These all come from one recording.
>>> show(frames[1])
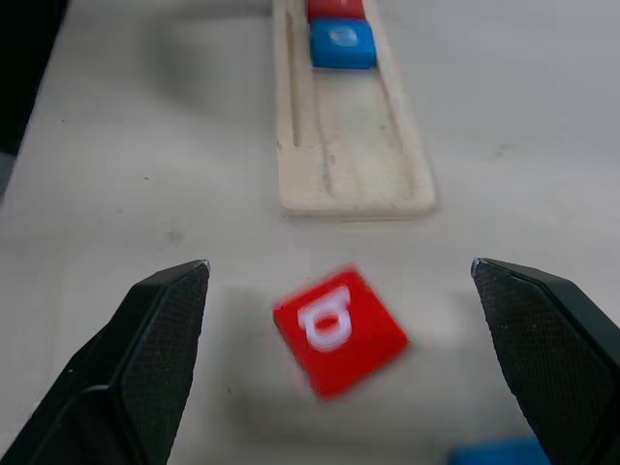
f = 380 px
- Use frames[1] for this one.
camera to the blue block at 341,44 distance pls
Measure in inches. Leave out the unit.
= 7.4
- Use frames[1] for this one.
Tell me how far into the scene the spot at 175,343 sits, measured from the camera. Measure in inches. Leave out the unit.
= 3.0
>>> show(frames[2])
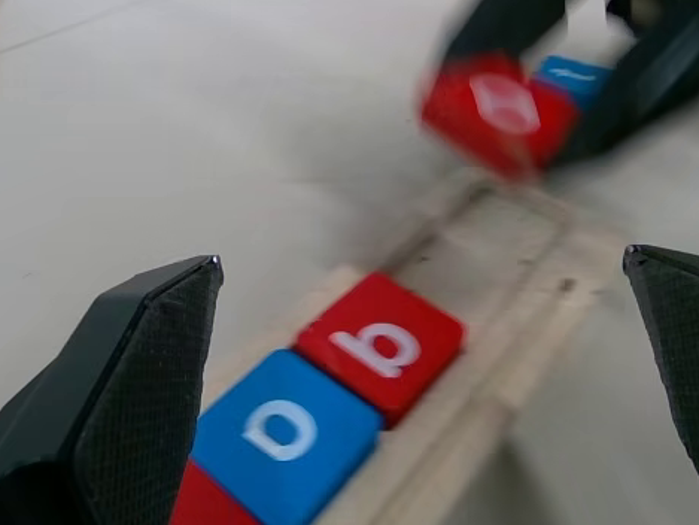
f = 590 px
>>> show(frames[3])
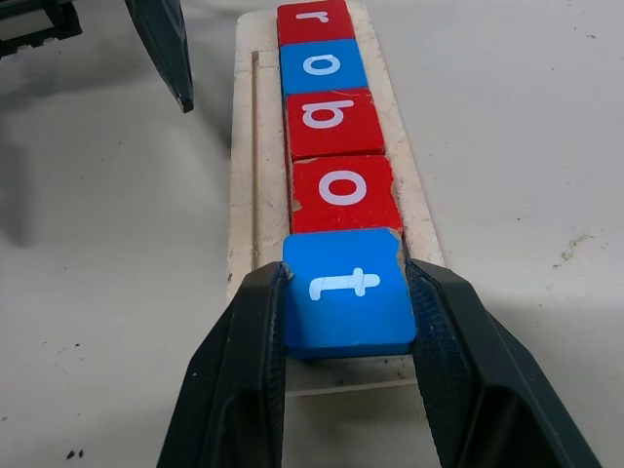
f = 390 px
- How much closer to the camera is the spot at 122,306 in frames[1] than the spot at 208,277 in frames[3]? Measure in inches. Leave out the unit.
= 1.8
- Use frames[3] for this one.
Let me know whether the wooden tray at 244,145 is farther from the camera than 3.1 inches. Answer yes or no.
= Yes.
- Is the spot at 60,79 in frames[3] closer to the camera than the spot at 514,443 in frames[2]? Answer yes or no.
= No.
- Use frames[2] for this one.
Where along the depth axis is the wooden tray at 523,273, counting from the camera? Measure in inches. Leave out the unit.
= 6.6
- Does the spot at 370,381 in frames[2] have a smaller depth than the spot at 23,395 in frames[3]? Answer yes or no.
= No.
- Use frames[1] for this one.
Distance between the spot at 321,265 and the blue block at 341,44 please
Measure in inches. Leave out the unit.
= 4.7
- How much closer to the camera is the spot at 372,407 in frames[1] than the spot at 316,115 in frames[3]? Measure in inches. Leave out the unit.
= 0.9
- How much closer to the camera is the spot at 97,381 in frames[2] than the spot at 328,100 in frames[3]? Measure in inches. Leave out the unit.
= 2.6
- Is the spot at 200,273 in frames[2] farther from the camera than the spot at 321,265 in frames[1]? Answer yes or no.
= No.
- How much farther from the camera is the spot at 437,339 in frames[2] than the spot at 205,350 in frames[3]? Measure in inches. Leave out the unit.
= 3.0
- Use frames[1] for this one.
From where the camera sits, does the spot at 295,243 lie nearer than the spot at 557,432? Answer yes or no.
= No.
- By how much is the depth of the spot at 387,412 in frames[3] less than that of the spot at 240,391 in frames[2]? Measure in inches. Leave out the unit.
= 1.6
